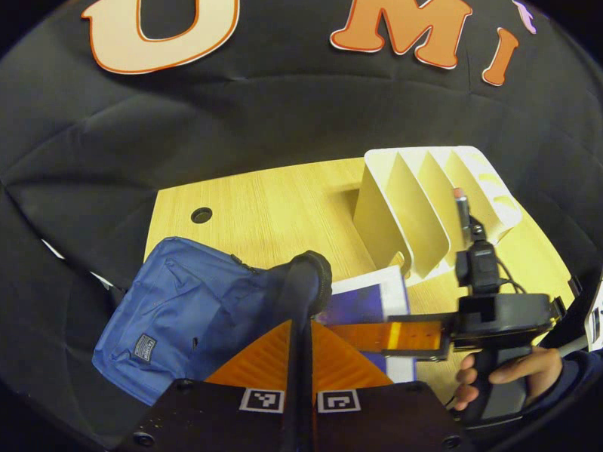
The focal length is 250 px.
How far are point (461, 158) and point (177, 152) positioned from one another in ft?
2.274

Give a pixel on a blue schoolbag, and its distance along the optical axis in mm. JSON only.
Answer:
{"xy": [176, 312], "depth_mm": 310}

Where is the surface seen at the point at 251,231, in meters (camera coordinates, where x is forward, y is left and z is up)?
(0.551, 0.115, -0.014)

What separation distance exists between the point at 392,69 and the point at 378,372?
59.7cm

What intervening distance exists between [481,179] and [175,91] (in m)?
0.713

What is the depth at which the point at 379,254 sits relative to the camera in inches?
18.22

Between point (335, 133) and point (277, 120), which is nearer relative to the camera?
point (277, 120)

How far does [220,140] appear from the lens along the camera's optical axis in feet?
1.729

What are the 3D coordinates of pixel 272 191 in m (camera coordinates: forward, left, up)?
(0.634, 0.078, 0.105)

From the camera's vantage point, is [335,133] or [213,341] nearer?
[213,341]

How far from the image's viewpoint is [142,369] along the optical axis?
0.227 m

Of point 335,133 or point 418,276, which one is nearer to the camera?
point 418,276

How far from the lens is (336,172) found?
68.5 cm

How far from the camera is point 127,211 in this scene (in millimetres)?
596

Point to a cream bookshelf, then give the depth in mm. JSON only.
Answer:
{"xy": [417, 206], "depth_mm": 437}

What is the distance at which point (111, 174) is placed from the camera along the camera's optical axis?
0.475m

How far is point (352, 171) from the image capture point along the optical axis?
687 millimetres

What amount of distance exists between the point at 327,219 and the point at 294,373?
0.505m

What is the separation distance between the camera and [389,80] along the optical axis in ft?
1.434

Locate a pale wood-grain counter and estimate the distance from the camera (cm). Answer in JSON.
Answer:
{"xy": [281, 213], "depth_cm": 58.6}
